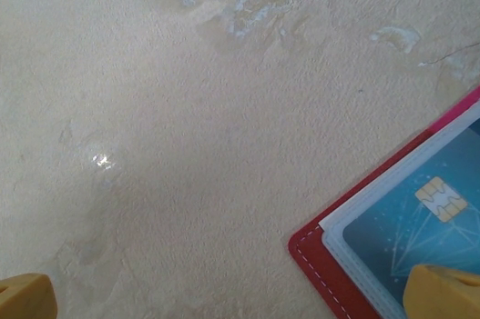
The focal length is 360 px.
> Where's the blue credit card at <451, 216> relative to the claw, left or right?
right
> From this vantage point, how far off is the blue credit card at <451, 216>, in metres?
0.097m
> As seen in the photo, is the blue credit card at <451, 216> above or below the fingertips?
above
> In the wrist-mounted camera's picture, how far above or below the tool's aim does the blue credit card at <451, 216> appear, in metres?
0.014m up
